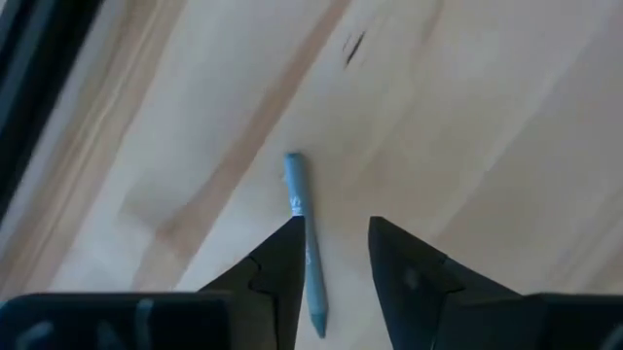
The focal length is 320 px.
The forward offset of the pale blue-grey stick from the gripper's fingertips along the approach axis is 38 millimeters.
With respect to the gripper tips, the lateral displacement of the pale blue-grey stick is 18 millimeters left.
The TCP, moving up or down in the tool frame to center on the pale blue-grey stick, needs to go 15 millimeters up.
